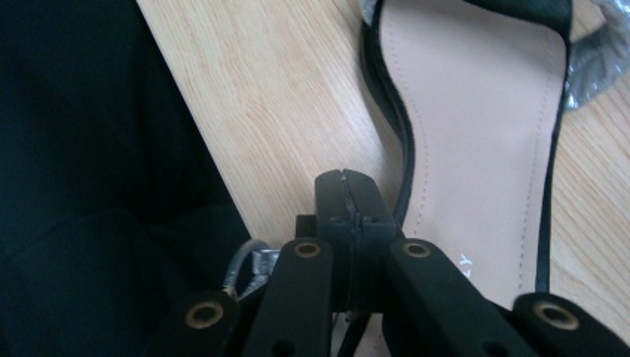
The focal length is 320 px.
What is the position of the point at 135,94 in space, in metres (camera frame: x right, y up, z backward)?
(-0.106, 0.050, -0.191)

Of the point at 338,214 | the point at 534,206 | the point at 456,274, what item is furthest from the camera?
the point at 534,206

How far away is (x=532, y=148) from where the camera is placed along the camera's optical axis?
14.0 cm

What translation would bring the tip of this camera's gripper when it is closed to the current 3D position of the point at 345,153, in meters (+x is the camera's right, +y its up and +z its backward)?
(0.005, 0.017, -0.031)

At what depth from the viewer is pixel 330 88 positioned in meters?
0.149

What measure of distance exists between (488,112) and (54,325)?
0.214 metres

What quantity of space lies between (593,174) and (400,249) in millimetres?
122

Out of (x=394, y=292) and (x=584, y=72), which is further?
(x=584, y=72)

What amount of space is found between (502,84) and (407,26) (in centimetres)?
5.1

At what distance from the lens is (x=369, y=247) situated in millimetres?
80

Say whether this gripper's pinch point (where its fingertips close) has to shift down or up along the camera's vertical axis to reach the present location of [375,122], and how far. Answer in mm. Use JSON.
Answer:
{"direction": "up", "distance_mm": 31}

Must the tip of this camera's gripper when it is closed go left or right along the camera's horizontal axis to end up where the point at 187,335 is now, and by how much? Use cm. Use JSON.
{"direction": "left", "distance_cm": 2.9}

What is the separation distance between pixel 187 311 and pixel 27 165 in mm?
151

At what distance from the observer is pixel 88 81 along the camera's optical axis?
0.181 m

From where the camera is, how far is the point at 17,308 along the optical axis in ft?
0.449

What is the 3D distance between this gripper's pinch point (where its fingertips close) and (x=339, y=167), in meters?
0.033

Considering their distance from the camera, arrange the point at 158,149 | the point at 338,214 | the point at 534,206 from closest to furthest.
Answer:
the point at 338,214, the point at 534,206, the point at 158,149

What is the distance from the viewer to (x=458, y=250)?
134 mm

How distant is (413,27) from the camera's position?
0.152 m

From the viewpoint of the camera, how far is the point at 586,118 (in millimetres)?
142

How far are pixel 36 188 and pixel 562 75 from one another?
24.5 cm

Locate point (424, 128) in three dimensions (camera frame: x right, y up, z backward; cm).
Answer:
(4.9, 2.2, -14.4)

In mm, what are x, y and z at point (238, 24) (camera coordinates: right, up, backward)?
(-37, 75, -156)

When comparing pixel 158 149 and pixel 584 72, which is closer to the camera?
pixel 584 72

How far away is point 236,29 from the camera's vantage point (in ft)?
0.512

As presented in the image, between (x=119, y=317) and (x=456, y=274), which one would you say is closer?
(x=456, y=274)
